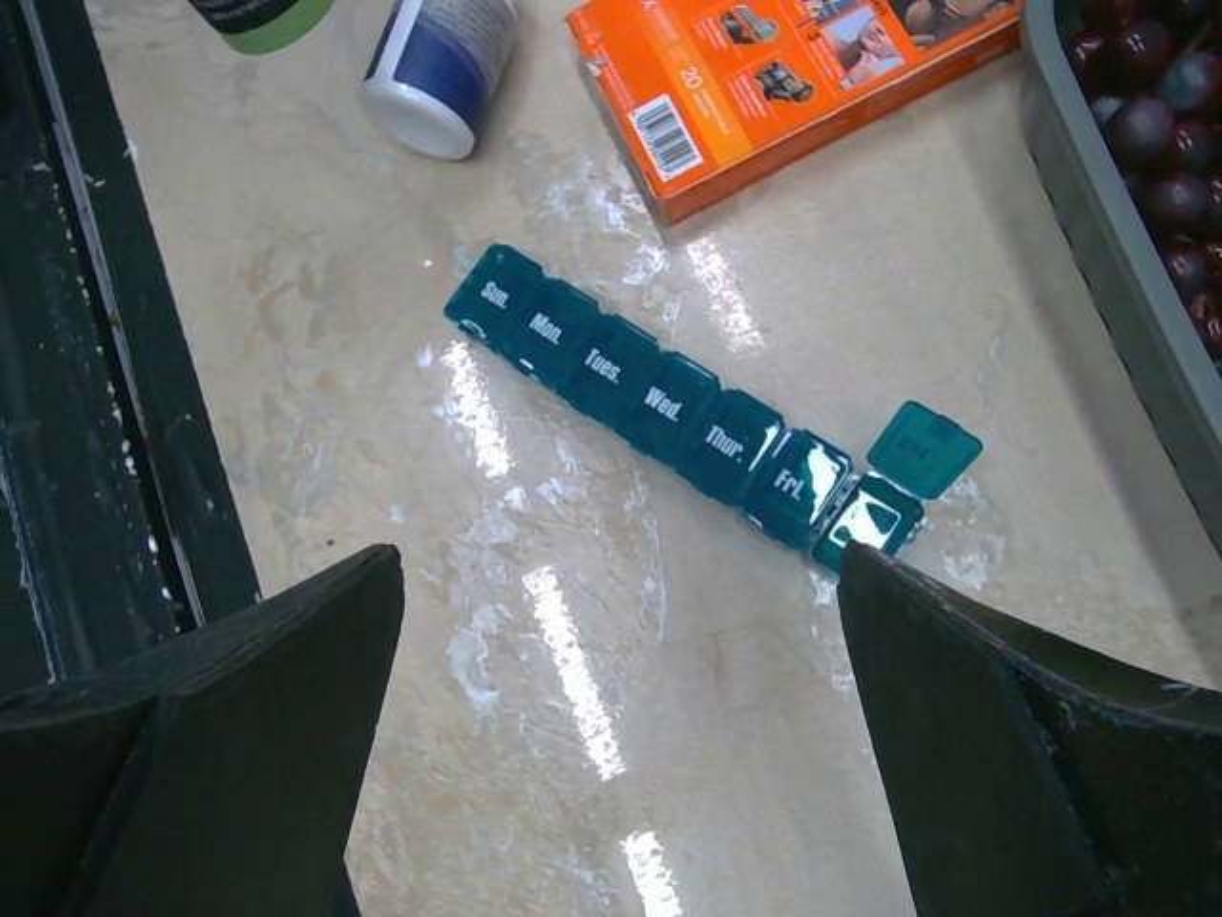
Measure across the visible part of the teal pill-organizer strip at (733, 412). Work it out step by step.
True span ≈ 19.9 cm
Edge pixels: (469, 274), (923, 511)
Apparent span = sqrt((923 - 469)^2 + (511 - 274)^2) = 512 px
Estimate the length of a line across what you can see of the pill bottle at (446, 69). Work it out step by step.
True span ≈ 4.9 cm
Edge pixels: (378, 42), (495, 88)
Apparent span = sqrt((495 - 378)^2 + (88 - 42)^2) = 126 px
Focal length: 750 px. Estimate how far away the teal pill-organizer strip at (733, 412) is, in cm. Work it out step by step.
Depth = focal length * true span / apparent span = 750 * 19.9 / 512 = 29.2 cm
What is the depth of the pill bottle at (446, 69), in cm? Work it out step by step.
Depth = focal length * true span / apparent span = 750 * 4.9 / 126 = 29.2 cm
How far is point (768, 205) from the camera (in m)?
0.317
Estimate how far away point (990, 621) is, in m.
0.100
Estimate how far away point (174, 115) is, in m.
0.378
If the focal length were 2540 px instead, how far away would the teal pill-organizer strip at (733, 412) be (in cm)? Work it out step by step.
Depth = focal length * true span / apparent span = 2540 * 19.9 / 512 = 98.7 cm
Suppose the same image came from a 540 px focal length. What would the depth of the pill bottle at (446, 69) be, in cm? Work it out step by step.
Depth = focal length * true span / apparent span = 540 * 4.9 / 126 = 21.0 cm
